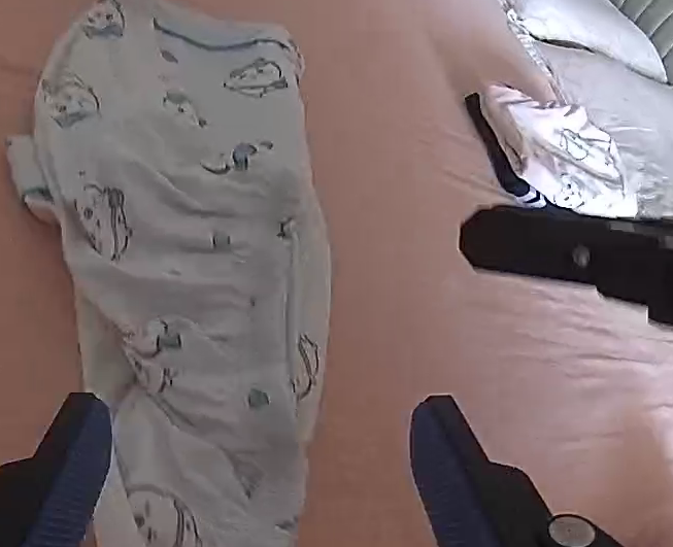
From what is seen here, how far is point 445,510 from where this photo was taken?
0.319 ft

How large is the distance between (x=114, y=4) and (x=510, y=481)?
0.373m

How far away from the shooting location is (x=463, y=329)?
40.3 cm

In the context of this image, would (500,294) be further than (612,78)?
No

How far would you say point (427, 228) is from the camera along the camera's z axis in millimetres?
438

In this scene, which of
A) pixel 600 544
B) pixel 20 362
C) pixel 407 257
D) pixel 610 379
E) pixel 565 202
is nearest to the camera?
pixel 600 544

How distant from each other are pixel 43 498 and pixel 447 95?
55.3 cm

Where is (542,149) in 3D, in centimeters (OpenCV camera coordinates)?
(19.0, -11.0, 55.1)

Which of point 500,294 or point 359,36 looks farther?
point 359,36

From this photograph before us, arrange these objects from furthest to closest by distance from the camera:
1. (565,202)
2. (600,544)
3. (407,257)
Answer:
1. (565,202)
2. (407,257)
3. (600,544)

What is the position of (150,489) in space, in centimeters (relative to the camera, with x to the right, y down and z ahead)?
(-6.5, 7.9, 21.2)

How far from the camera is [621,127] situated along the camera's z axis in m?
0.780

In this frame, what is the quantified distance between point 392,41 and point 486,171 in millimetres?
153

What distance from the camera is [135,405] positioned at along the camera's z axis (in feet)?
0.775

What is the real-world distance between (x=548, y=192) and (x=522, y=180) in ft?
0.103

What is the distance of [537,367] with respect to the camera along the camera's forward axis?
431mm

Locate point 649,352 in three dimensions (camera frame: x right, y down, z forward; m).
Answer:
(0.304, 0.078, 0.555)

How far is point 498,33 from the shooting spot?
0.780 m

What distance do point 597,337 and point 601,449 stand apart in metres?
0.110

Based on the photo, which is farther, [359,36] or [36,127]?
[359,36]

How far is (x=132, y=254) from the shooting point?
0.260 metres

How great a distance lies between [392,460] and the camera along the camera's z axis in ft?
1.032

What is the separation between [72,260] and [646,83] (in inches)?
36.52
